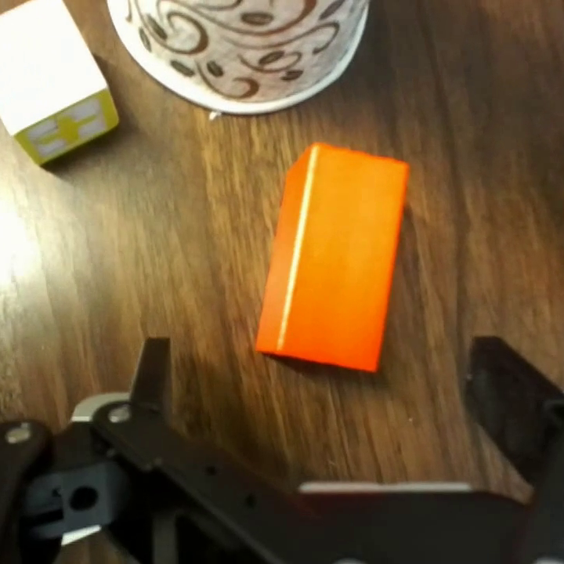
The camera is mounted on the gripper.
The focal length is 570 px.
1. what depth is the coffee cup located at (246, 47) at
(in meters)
~0.151 m
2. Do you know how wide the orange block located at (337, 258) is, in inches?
~1.4 in
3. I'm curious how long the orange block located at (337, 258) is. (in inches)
~2.3 in
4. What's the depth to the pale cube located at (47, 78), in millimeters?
~151 mm
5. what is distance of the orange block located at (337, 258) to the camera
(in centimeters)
~15.3 cm
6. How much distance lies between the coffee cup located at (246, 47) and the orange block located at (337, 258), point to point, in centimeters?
~6.1 cm
